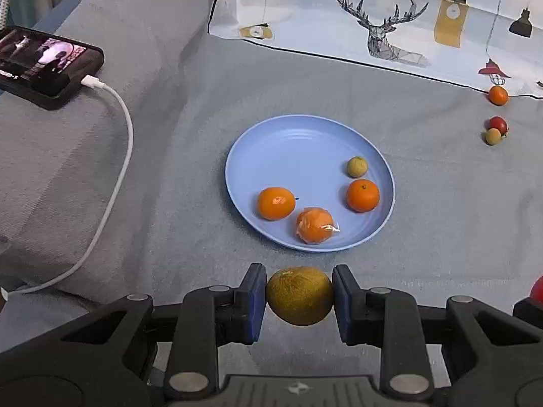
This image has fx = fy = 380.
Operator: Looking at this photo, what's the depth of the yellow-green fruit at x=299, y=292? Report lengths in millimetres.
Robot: Approx. 128 millimetres
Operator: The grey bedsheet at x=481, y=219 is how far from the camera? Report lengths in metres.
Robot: Approx. 0.437 metres
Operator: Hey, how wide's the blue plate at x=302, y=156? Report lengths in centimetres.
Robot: Approx. 19.1 centimetres
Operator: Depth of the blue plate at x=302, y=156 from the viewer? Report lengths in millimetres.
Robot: Approx. 451 millimetres
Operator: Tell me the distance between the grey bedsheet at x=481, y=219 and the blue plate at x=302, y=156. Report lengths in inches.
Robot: Approx. 9.5 inches
